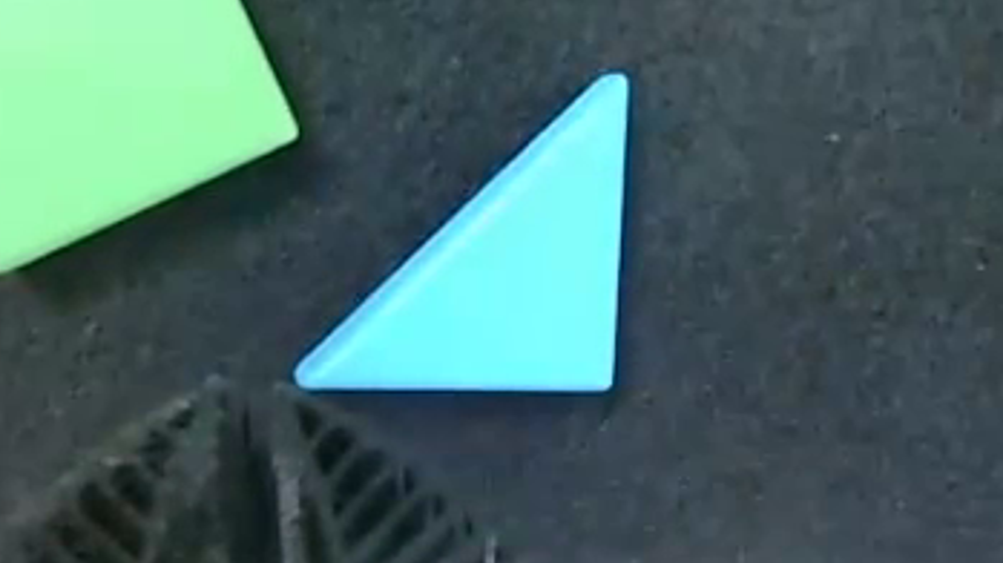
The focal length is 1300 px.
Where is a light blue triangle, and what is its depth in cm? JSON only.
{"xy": [504, 300], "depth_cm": 13.8}
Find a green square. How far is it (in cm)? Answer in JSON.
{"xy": [58, 24], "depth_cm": 13.1}
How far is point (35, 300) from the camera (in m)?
0.145
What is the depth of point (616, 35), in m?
0.144
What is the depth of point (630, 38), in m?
0.145
